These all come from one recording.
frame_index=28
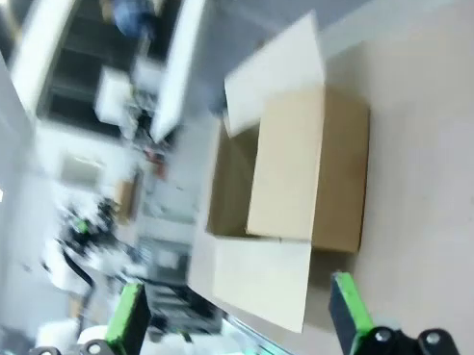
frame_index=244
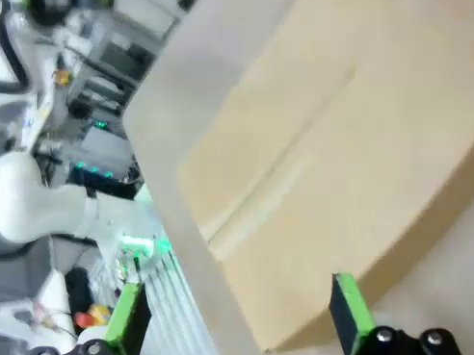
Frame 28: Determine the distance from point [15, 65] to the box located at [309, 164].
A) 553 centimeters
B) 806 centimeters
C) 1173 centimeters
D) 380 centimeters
A
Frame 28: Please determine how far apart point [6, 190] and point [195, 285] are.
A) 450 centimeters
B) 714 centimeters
A
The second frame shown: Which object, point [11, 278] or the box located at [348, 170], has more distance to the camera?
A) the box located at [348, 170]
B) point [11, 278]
B
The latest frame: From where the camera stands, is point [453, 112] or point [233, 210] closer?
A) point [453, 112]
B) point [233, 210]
A
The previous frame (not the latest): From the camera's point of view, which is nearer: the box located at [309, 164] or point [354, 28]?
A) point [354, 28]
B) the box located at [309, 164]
B
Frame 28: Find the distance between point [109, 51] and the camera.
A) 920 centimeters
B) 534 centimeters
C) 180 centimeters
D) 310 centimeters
B
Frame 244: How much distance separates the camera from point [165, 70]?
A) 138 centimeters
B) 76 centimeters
B
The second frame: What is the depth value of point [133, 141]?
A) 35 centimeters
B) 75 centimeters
B
